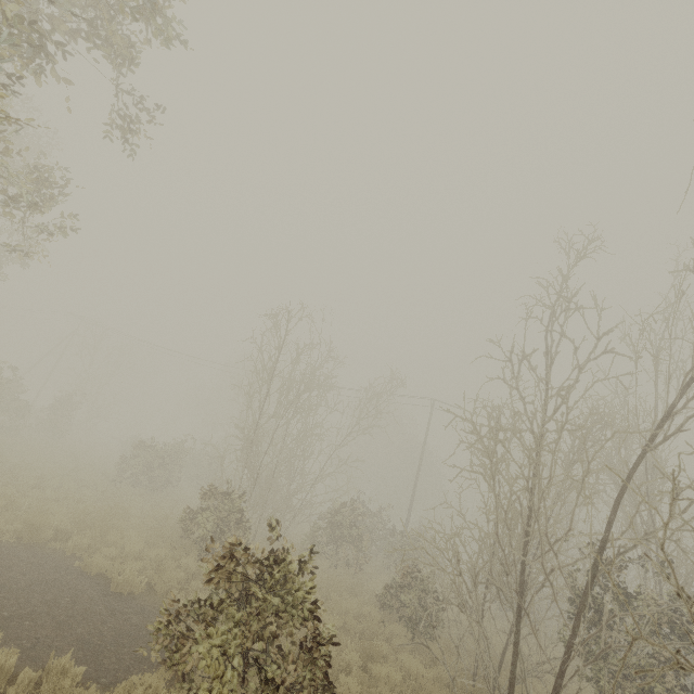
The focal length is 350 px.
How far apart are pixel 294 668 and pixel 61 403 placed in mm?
29046

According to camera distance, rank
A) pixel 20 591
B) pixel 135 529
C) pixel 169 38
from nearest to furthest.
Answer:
pixel 169 38 < pixel 20 591 < pixel 135 529

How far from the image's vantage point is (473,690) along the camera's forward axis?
26.2 ft

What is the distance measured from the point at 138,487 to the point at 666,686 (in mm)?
22482

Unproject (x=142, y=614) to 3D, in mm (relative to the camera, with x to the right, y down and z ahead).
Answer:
(-4581, 5991, 7777)

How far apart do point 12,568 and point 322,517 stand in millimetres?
12759

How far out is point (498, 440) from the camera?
7.20m

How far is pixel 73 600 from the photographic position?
292 inches

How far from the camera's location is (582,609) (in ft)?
20.3

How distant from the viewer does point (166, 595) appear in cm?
900

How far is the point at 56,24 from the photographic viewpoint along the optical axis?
6.12m

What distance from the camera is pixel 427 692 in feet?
24.8

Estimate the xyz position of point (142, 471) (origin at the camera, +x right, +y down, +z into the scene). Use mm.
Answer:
(-11735, 7128, 19922)

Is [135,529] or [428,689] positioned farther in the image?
[135,529]

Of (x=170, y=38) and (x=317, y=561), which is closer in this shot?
(x=170, y=38)

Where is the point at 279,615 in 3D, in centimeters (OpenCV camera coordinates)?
(-99, 391, 505)

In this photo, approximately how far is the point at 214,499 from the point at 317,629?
8081 millimetres

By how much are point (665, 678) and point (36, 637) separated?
12641 mm

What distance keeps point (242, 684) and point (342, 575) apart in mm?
12312

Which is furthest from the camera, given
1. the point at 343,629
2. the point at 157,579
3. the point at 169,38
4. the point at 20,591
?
the point at 343,629

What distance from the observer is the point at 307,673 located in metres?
4.48

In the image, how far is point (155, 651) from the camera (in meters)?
4.57
